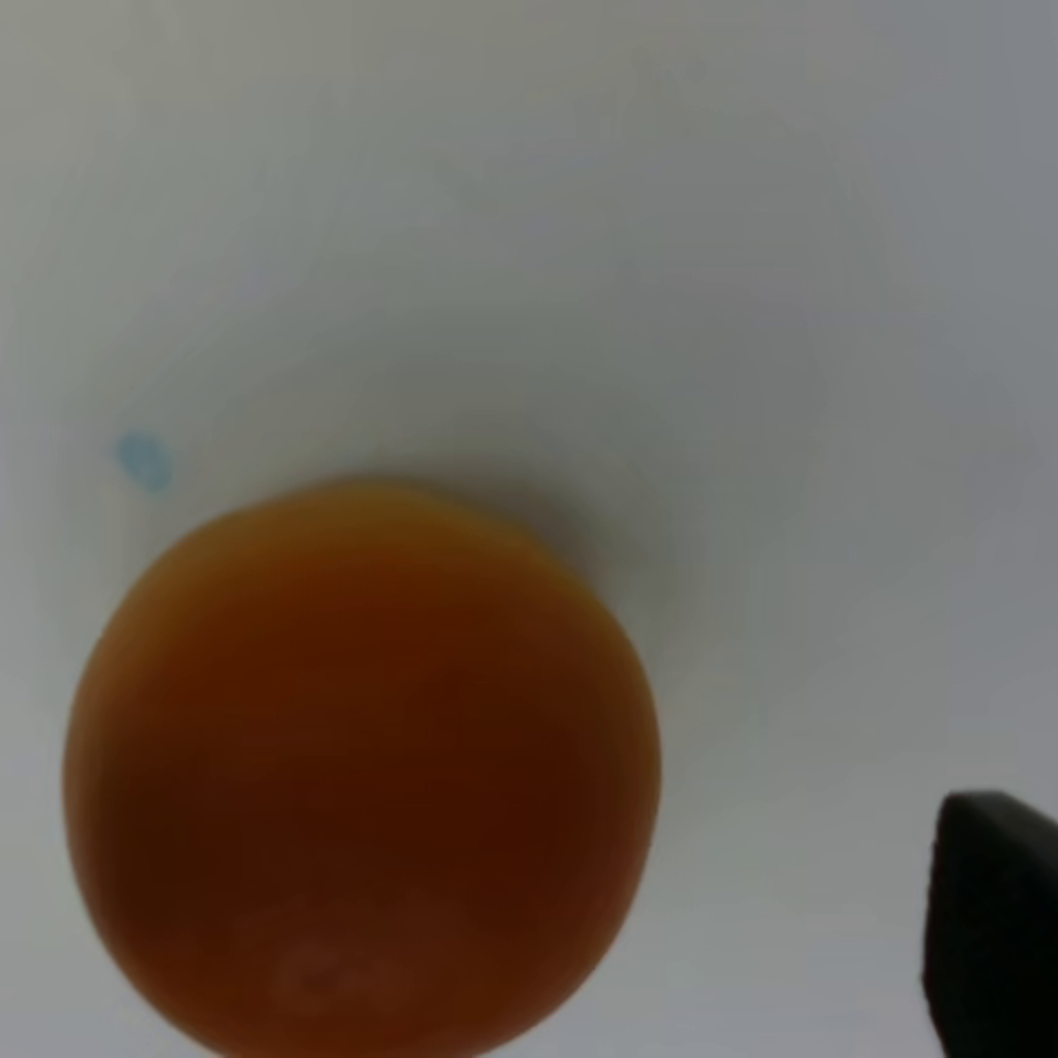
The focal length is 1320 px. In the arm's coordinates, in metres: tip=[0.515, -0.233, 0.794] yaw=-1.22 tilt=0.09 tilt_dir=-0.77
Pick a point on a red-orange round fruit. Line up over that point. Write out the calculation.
Red-orange round fruit: at (360, 761)
Where the gripper would land: (426, 841)
Error right in the image ≈ -0.006 m
Error up in the image ≈ 0.007 m
Image right, in the arm's axes = (cos(yaw), sin(yaw)) = (cos(-1.22), sin(-1.22)) = (0.344, -0.939)
Image up, in the arm's axes = (-sin(yaw), cos(yaw)) = (0.939, 0.344)
Move = error right × image right + error up × image up = -0.006 × (0.344, -0.939) + 0.007 × (0.939, 0.344) = (0.005, 0.008) m
New position = tip + move = (0.515, -0.233) + (0.005, 0.008) = (0.520, -0.225) m
Distance to move = √(0.005² + 0.008²) = 0.009 m
Already lined up (within 0.02 m)? 0.009 < 0.02, so yes
